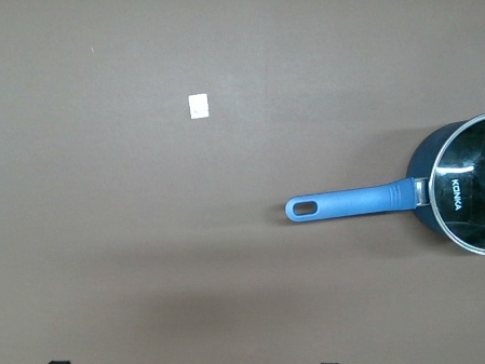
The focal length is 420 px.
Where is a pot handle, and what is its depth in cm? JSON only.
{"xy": [399, 194], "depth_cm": 48.9}
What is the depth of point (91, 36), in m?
0.549
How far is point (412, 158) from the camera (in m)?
0.563
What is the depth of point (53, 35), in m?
0.549
